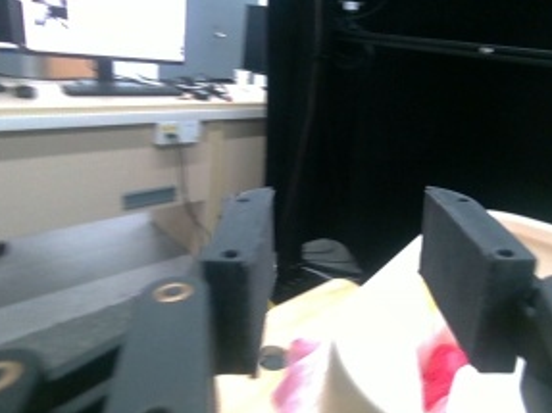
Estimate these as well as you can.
Please report the distance between the lens and the point at <131, 198>. Use metres. 1.54
Determine the distance from the point at <79, 24> to the point at <131, 198>. Use metres. 0.66
Depth reading at the point at <60, 175>? Use metres. 1.36
Of the point at <79, 24> and the point at <200, 41>, is the latter farther from the camera? (yes/no) yes
For this image, is the point at <100, 81> less than 4m away from the camera? (yes/no) yes
